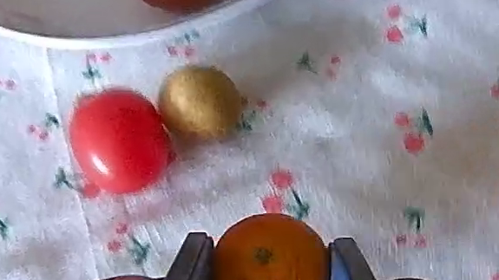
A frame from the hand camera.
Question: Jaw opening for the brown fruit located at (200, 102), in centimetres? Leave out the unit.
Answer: 2.7

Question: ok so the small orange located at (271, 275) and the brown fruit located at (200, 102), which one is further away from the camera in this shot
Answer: brown fruit

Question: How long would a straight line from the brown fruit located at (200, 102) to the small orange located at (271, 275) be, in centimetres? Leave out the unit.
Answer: 6.6

